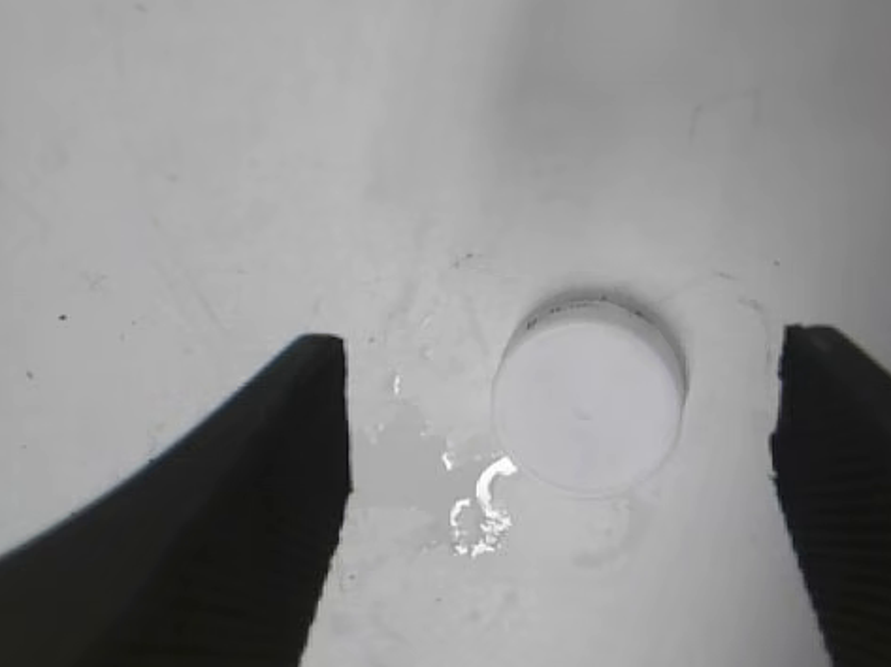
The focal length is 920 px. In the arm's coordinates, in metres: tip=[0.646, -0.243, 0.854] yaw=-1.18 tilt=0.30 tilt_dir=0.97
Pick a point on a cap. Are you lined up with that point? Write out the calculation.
Cap: at (588, 402)
Going straight down, the gripper lands at: (614, 267)
Gap right in the picture ≈ -0.004 m
Gap up in the picture ≈ -0.023 m
Picture right, in the arm's axes = (cos(yaw), sin(yaw)) = (cos(-1.18), sin(-1.18)) = (0.381, -0.925)
Picture up, in the arm's axes = (-sin(yaw), cos(yaw)) = (0.925, 0.381)
Move = gap right × picture right + gap up × picture up = -0.004 × (0.381, -0.925) + (-0.023) × (0.925, 0.381) = (-0.023, -0.005) m
Goal = tip + move = (0.646, -0.243) + (-0.023, -0.005) = (0.623, -0.248) m
Length of the move = √((-0.023)² + (-0.005)²) = 0.024 m
Lined up (within 0.02 m)? 0.024 ≥ 0.02, so no
